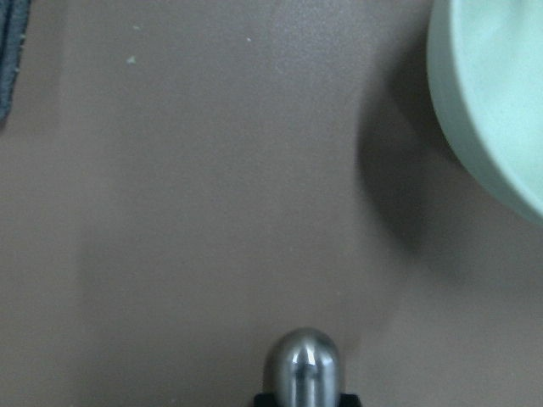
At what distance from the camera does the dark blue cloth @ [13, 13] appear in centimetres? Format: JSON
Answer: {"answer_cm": 14.7}
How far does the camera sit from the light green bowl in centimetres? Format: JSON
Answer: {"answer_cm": 15.8}
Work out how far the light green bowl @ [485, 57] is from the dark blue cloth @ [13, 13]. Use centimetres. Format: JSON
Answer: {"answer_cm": 18.4}
